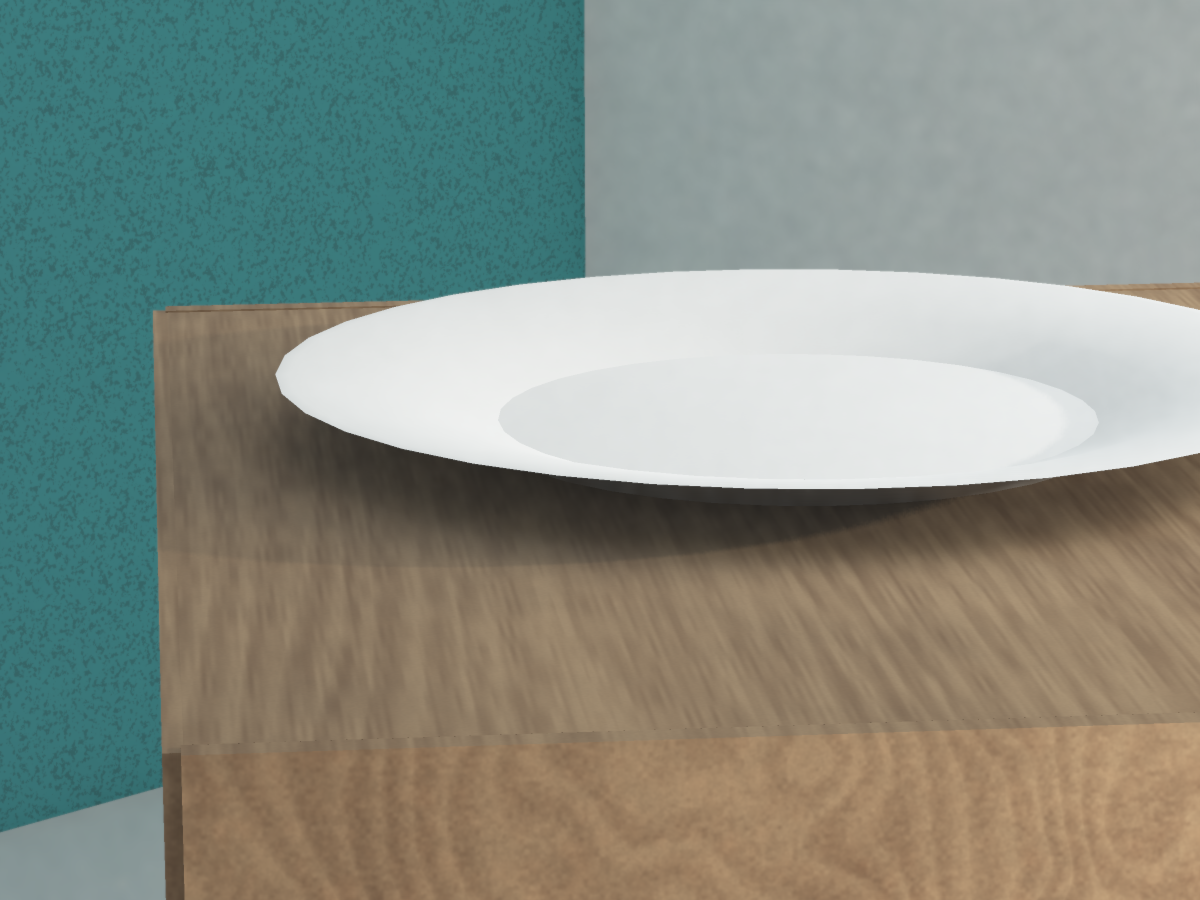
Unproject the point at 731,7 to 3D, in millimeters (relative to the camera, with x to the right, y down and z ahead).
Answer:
(144, -484, 4894)

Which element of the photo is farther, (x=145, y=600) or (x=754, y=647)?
(x=145, y=600)

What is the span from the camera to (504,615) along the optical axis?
0.92m

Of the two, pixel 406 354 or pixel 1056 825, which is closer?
pixel 1056 825

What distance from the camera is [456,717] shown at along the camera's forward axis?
85.0 centimetres

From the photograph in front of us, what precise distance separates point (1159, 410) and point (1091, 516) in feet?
0.24

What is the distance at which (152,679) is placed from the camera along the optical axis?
15.573ft

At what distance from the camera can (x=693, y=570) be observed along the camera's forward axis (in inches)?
37.66

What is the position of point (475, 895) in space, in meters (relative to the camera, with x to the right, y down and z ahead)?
(-0.023, 0.083, 0.836)

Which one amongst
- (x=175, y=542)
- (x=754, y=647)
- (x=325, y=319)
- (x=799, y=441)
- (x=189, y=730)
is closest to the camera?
(x=189, y=730)

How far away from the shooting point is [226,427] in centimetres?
109.3

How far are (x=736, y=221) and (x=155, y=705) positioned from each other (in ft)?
2.74

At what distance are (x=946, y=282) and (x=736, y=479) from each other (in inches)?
8.56

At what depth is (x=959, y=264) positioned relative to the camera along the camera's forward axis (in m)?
4.72

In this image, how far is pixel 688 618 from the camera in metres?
0.92

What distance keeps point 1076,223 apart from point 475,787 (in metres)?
3.82

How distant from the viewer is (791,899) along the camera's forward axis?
84.3 centimetres
